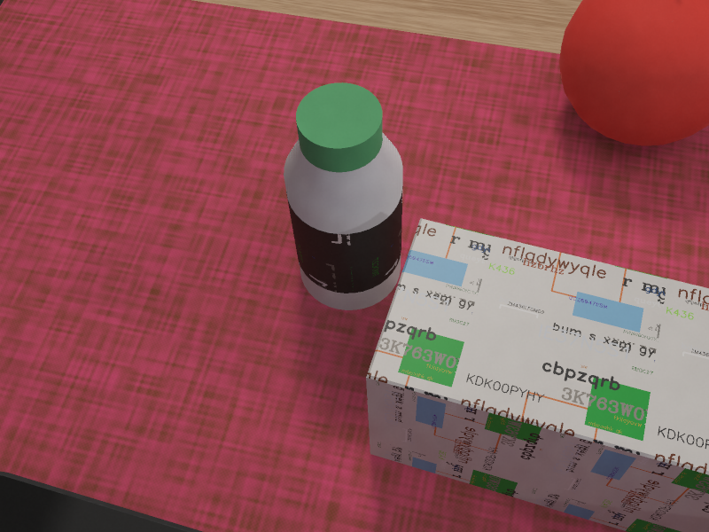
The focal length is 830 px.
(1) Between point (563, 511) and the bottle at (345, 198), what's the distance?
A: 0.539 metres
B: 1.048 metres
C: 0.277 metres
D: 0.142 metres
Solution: D: 0.142 metres
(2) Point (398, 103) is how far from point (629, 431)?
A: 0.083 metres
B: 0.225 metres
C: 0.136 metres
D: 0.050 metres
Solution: B: 0.225 metres
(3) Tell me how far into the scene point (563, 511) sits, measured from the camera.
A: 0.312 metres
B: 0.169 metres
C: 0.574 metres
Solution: A: 0.312 metres
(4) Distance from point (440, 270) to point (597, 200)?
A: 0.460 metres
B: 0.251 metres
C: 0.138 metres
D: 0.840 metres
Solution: C: 0.138 metres
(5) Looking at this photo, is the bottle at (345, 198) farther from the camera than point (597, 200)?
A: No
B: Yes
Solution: A: No
